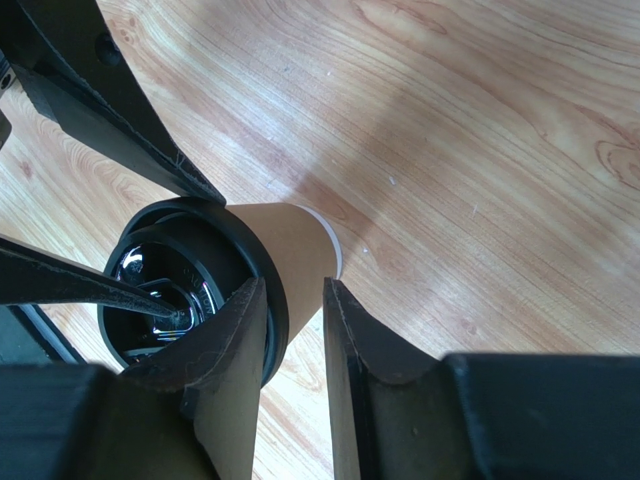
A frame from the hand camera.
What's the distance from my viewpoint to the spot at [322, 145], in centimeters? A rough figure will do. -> about 23cm
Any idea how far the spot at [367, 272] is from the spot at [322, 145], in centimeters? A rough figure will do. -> about 7cm
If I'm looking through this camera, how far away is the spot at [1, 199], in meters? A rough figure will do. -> about 0.39m
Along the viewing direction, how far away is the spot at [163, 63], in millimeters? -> about 269mm
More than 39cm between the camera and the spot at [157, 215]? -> no
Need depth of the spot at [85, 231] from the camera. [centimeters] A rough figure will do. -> about 34cm
